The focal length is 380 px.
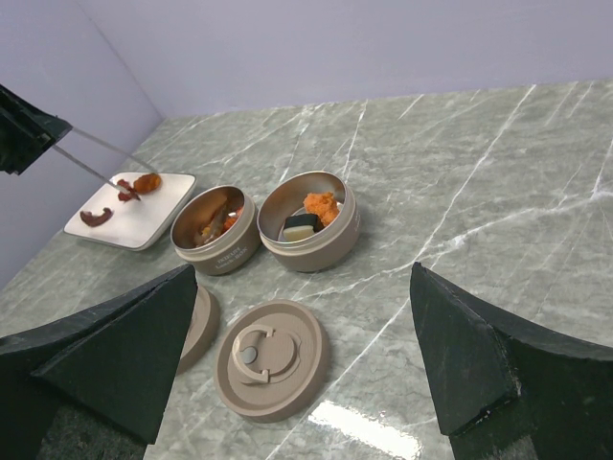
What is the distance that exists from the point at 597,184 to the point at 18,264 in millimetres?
910

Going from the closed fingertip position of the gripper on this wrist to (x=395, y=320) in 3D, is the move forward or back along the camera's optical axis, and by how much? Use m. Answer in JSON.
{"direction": "forward", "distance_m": 0.203}

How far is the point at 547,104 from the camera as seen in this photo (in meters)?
0.461

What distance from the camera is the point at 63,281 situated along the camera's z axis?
0.609 m

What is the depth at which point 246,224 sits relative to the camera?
453 millimetres

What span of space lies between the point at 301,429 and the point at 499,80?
1.636 feet

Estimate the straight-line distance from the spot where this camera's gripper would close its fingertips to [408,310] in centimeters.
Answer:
23.2

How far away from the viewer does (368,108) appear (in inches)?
23.77

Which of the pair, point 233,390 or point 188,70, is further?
point 188,70

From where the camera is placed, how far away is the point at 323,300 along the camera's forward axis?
39.7cm

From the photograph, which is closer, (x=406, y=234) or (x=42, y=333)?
(x=42, y=333)

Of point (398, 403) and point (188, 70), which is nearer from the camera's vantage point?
point (398, 403)

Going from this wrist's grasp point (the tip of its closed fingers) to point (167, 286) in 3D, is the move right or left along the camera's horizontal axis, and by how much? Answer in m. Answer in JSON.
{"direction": "left", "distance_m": 0.042}

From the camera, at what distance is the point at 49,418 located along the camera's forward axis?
6.9 centimetres

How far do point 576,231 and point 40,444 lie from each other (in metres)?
0.401

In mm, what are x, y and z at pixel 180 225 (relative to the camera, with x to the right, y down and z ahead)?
(-177, -3, 499)

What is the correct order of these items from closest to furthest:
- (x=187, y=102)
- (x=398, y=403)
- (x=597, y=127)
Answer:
1. (x=398, y=403)
2. (x=597, y=127)
3. (x=187, y=102)

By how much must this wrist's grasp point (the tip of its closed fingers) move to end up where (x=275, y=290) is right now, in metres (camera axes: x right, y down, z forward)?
(-0.038, 0.053, 0.280)

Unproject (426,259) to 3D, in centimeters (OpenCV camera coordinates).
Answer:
(11.5, 3.2, 38.3)

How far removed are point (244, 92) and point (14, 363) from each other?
749mm

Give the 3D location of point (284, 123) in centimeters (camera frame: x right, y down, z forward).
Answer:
(-5.1, -18.8, 67.4)

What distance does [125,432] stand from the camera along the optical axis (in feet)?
0.314

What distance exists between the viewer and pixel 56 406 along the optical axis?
2.78 inches

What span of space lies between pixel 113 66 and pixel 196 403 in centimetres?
77.6

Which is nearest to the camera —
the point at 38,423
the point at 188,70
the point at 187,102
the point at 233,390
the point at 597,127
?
the point at 38,423

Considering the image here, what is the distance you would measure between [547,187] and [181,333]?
15.35 inches

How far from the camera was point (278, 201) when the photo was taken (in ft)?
1.513
